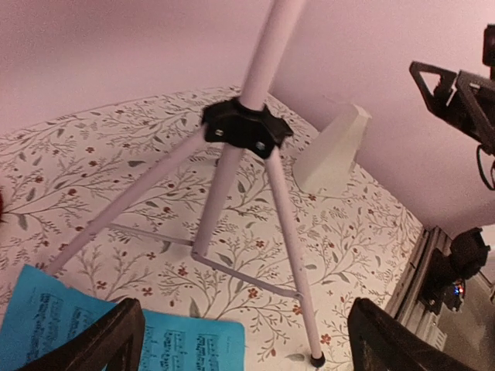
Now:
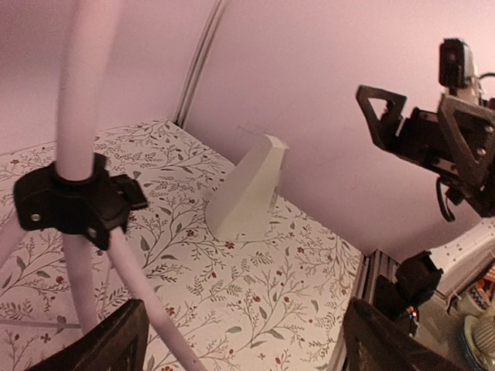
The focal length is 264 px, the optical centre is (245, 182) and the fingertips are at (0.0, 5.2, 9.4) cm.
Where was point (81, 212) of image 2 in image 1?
[255, 131]
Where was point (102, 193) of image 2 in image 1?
[269, 122]
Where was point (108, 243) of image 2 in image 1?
[270, 154]
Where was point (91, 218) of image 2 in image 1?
[263, 134]
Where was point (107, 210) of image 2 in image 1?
[274, 130]
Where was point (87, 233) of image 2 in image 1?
[255, 147]
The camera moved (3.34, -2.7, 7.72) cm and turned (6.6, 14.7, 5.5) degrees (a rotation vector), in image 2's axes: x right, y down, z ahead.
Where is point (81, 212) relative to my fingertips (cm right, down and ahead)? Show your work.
Same point in image 1: (255, 131)
Lens distortion: too large to triangulate
Depth by eye ≈ 10.6 cm
Right of the camera ≈ -7.6 cm
Down from the camera ≈ 1.4 cm
From the fingertips = (right, down, depth) − fingertips = (-7.6, 1.4, 10.6) − (0.0, 5.2, 9.4) = (-7.6, -3.8, 1.2) cm
Would the fingertips close on that exact spot? no
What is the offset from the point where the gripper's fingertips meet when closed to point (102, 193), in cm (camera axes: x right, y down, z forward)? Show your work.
Same point in image 1: (269, 122)
Lens distortion: too large to triangulate
Depth by eye ≈ 11.1 cm
Right of the camera ≈ -6.7 cm
Down from the camera ≈ 0.5 cm
From the fingertips = (right, down, depth) − fingertips = (-6.7, 0.5, 11.1) − (0.0, 5.2, 9.4) = (-6.7, -4.7, 1.7) cm
Would the fingertips close on that exact spot? no
